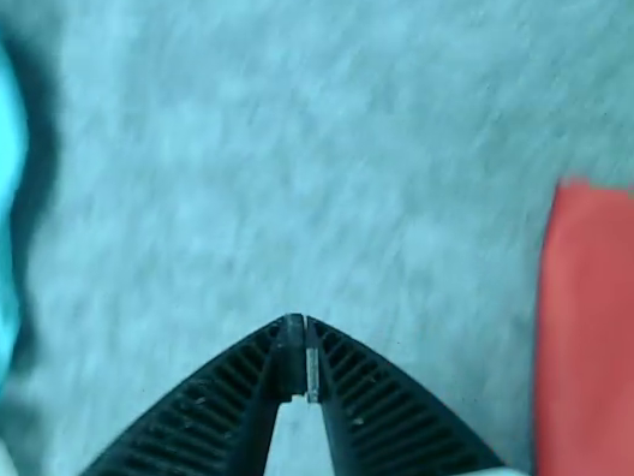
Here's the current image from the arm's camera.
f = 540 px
Prompt: distance camera pixel column 209, row 82
Measure in centimetres. Roughly is fine. Spell it out.
Response: nineteen centimetres

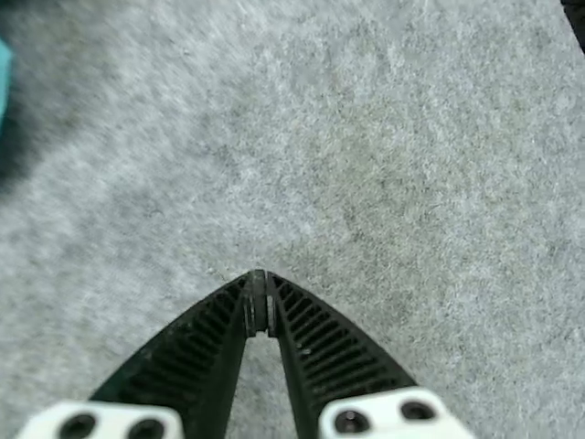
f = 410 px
Prompt: distance camera pixel column 122, row 176
Measure in centimetres. Roughly is fine. Spell it out.
Response: thirteen centimetres

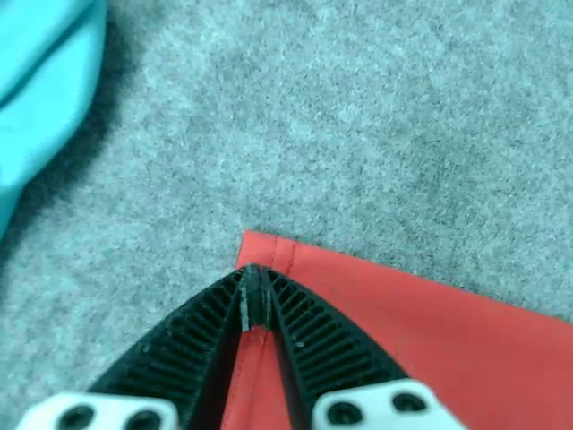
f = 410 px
Prompt: distance camera pixel column 79, row 52
Measure in centimetres. Roughly is fine. Spell it out.
Response: twelve centimetres

